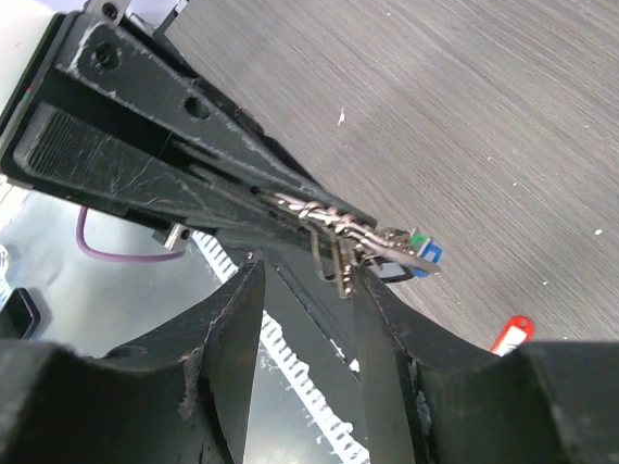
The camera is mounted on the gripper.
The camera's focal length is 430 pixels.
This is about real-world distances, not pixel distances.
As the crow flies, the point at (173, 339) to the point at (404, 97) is 16.7in.
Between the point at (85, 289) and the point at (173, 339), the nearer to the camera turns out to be the point at (173, 339).
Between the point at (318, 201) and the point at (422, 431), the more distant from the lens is the point at (318, 201).
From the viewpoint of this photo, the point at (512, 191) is 15.6in away.
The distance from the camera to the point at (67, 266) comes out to 25.6in.
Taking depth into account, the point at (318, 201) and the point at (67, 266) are 24.2in apart.
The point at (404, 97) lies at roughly 17.8in from the camera.
